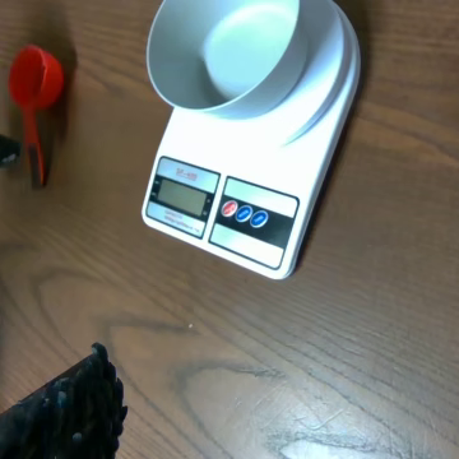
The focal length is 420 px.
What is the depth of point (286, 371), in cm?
30.1
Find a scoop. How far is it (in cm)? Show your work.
Location: (35, 77)
Endpoints: (36, 46), (36, 186)
Size in pixels = 186 - 46 = 140 px
True size ~ 15.1 cm
Depth = focal length * true size / size in pixels = 420 * 15.1 / 140 = 45.3 cm
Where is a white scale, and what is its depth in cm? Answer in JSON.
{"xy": [241, 167], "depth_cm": 32.0}
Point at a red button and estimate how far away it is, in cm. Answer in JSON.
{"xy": [230, 208], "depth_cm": 32.3}
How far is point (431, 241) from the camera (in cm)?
27.5
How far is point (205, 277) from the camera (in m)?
0.344
